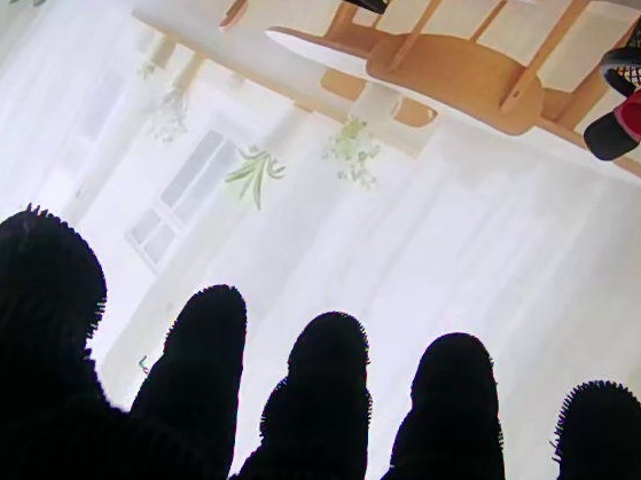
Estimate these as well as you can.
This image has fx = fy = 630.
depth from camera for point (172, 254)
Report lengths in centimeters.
62.5 centimeters
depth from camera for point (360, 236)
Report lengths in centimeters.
50.3 centimeters
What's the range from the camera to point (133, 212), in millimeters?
693 millimeters
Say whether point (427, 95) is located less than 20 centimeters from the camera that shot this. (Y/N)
N
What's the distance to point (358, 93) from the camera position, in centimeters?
55.7 centimeters
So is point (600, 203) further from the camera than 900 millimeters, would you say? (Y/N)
N
